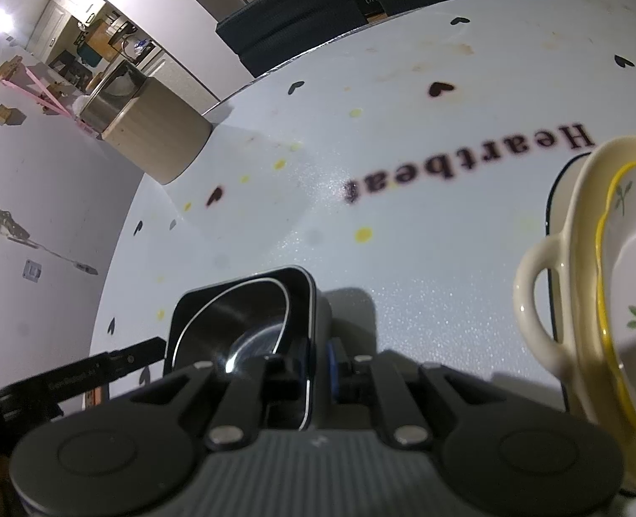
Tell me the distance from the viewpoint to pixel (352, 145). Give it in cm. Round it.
32 cm.
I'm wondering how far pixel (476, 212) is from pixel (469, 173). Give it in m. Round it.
Around 0.04 m, point to point.
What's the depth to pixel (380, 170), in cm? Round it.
The depth is 29 cm.
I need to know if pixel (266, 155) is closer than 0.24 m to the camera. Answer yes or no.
no
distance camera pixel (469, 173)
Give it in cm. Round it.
Its depth is about 23 cm.
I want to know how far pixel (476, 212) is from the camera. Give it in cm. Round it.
Around 22 cm.
